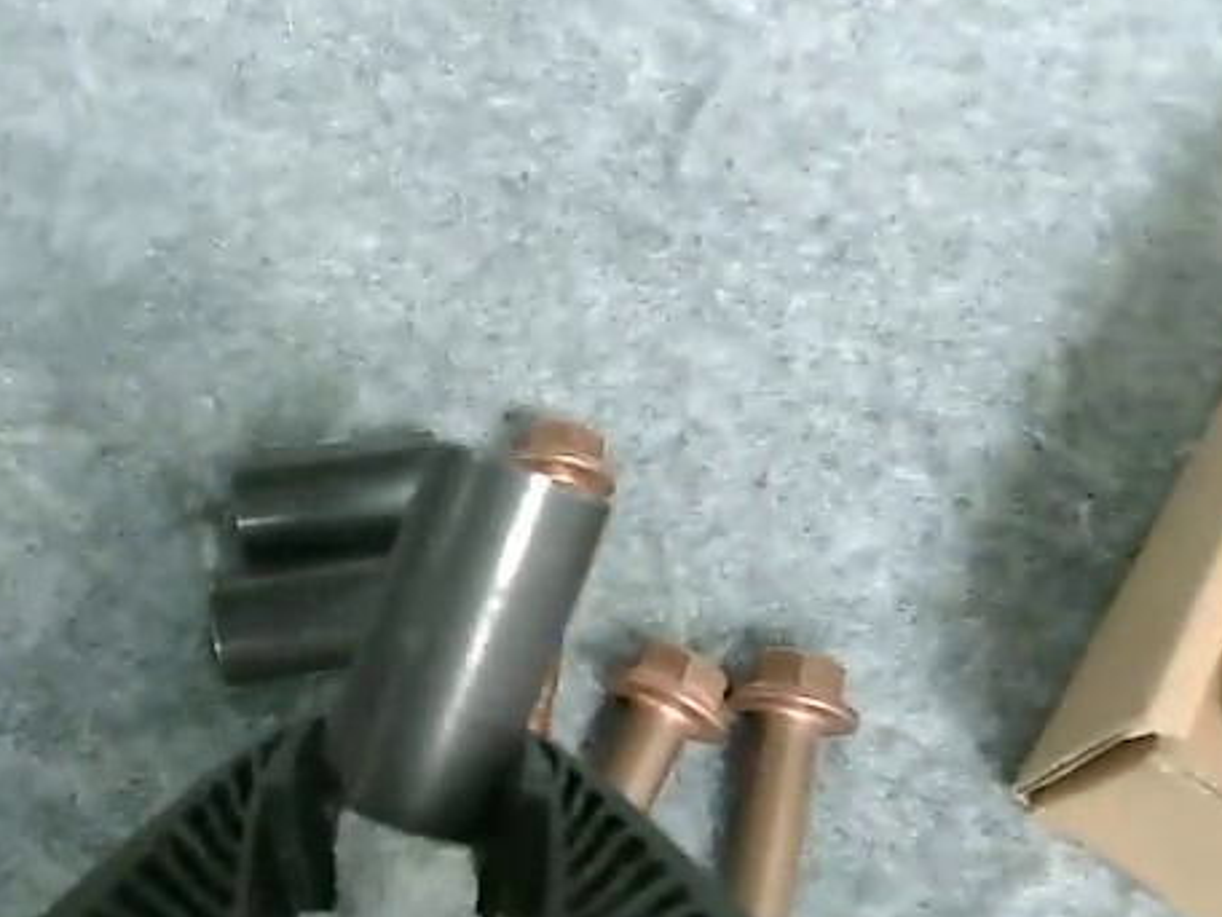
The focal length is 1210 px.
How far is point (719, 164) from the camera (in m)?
0.239
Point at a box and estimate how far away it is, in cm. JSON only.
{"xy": [1150, 770], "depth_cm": 15.4}
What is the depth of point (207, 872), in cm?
10.2
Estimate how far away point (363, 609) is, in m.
0.184
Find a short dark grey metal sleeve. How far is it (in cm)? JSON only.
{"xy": [494, 551], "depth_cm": 12.0}
